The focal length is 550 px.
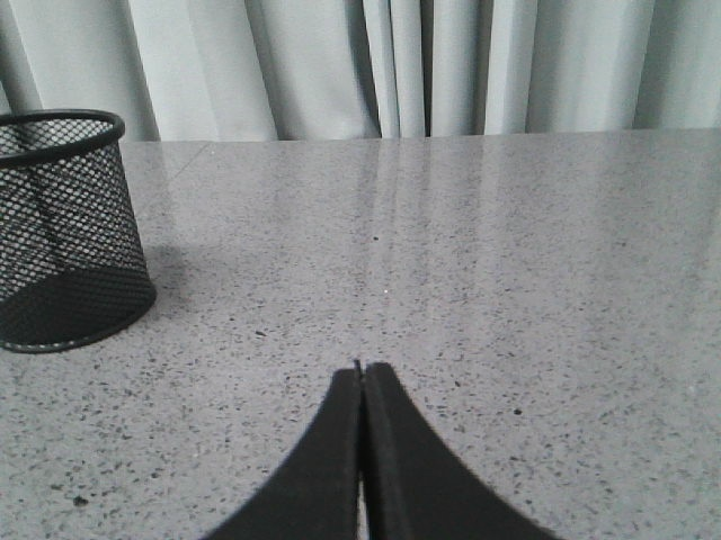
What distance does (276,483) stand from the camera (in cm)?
7.3

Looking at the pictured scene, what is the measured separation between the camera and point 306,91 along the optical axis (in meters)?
0.61

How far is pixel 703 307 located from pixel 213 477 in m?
0.24

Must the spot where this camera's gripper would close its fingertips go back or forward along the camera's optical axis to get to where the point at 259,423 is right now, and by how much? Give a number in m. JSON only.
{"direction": "forward", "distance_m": 0.101}

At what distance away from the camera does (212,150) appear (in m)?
0.56

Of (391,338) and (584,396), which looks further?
(391,338)

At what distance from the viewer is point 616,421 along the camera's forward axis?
212 millimetres

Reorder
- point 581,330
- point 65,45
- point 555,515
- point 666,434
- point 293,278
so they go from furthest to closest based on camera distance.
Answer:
point 65,45, point 293,278, point 581,330, point 666,434, point 555,515

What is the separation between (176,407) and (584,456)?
0.520ft

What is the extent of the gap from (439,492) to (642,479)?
15.3cm

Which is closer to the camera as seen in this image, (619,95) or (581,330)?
(581,330)

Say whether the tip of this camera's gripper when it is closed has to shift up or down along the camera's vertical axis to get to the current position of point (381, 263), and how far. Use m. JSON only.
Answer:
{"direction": "up", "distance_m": 0.029}

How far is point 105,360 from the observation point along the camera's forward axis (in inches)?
10.16

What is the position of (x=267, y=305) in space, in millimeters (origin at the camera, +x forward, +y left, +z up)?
(296, 52, -25)

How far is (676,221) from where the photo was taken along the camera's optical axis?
37.3 centimetres

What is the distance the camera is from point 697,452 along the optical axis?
0.20 metres

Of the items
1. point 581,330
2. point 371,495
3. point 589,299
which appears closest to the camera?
point 371,495

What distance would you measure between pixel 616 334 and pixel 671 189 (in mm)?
217

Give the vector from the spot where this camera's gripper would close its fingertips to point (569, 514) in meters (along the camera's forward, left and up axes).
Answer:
(0.060, -0.065, -0.050)

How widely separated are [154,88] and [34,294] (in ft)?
1.30

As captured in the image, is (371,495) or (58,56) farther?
(58,56)

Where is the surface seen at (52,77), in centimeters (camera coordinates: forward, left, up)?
(57.8, 32.4, 18.8)

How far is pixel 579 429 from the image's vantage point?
0.21 metres

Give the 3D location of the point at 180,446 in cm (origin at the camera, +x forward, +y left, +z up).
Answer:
(20.9, 6.9, -7.1)

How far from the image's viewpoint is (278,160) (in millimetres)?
529

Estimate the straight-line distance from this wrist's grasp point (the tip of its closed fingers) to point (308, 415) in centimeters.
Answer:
11.1

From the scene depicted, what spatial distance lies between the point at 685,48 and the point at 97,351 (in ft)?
1.96
